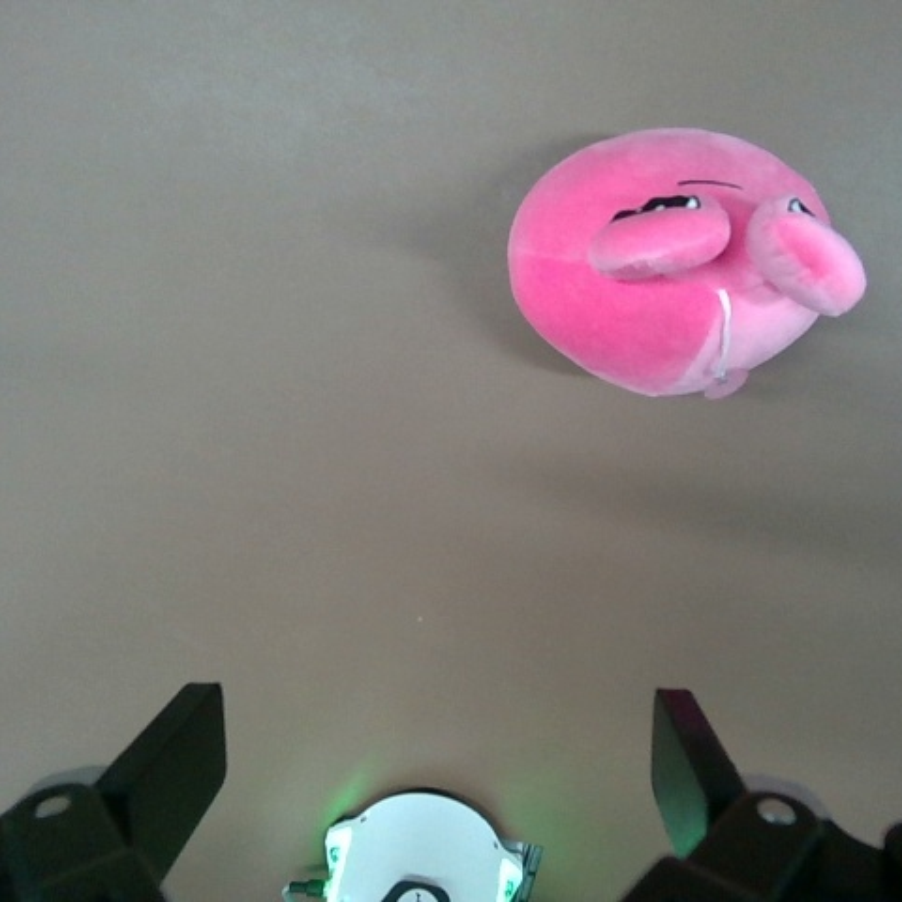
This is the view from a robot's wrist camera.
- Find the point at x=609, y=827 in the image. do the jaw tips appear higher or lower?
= Higher.
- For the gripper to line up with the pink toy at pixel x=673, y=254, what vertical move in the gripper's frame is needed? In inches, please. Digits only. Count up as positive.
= 5.4
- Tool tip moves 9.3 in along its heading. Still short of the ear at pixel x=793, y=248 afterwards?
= No.
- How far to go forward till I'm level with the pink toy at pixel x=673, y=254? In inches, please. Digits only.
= 6.3
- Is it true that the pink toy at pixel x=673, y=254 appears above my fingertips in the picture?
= Yes.
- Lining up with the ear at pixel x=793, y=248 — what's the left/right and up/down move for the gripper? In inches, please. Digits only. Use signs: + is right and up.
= 5.7, 5.5
